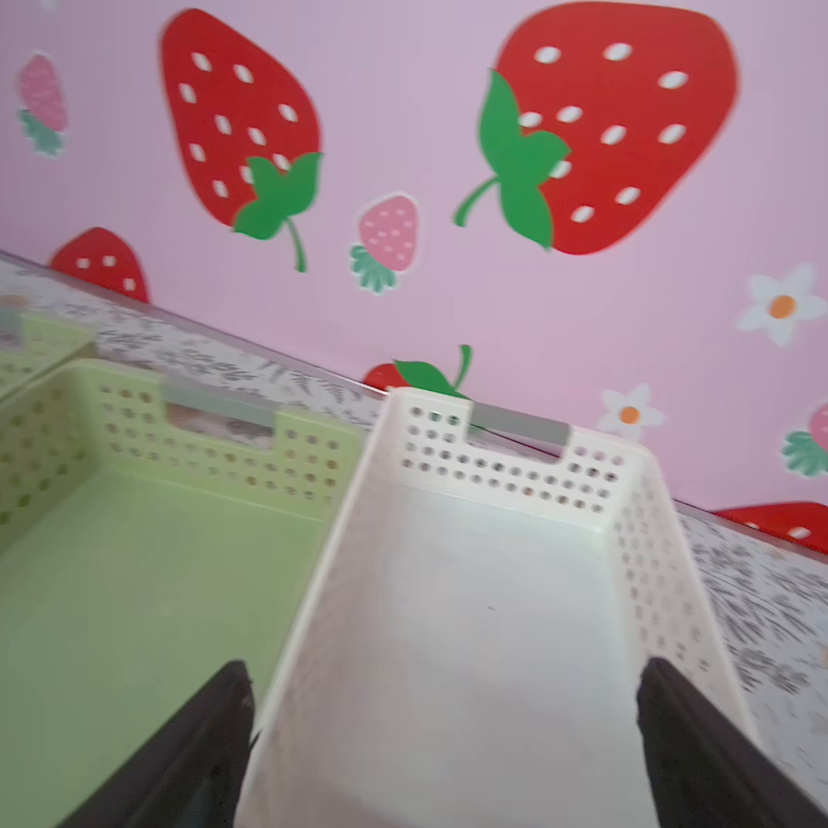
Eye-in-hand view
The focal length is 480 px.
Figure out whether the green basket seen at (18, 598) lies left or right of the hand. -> Left.
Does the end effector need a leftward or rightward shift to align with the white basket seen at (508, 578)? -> Right.
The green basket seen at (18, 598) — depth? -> Approx. 276 mm.
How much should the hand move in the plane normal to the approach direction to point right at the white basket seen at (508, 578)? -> Right 49 mm, down 170 mm.
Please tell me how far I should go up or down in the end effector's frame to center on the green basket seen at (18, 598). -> Down 125 mm.
